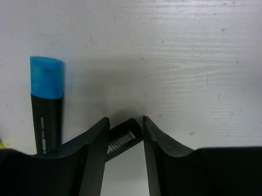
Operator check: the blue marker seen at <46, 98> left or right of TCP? left
